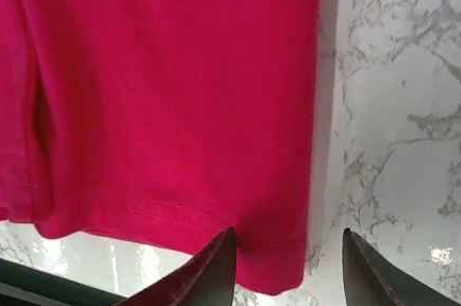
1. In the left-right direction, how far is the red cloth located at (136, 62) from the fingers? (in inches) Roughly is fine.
left by 2
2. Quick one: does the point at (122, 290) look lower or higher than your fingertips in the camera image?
lower
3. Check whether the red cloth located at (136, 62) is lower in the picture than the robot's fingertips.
no
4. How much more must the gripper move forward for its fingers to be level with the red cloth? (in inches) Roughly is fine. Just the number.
2
